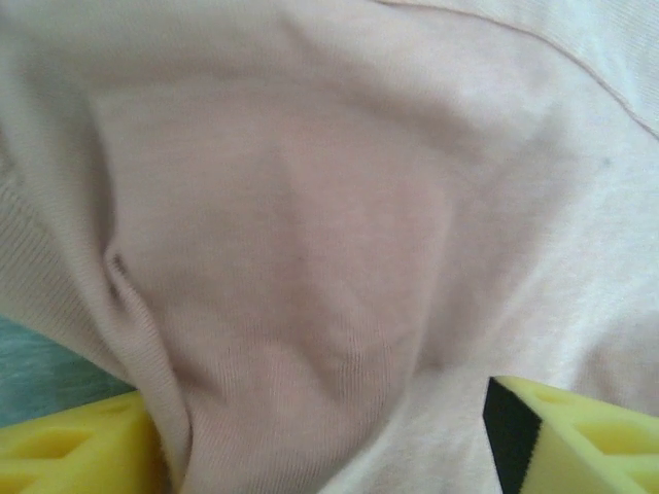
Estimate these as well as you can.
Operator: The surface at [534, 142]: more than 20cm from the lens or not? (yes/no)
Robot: No.
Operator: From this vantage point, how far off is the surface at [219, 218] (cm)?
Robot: About 10.5cm.
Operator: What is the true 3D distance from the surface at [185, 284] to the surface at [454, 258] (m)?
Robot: About 0.082m.
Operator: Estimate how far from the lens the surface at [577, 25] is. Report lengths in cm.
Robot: About 11.9cm.
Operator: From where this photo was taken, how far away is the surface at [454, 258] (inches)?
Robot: About 5.1in.
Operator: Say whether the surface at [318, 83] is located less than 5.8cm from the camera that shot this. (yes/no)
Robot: No.
